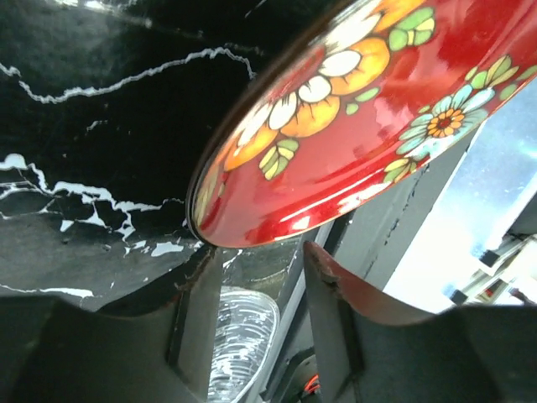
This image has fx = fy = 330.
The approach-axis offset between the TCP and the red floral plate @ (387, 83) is 1.5 cm.
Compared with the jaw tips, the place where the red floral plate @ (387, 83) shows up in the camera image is higher.
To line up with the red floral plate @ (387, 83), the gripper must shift right.
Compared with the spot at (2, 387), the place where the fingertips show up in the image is higher.
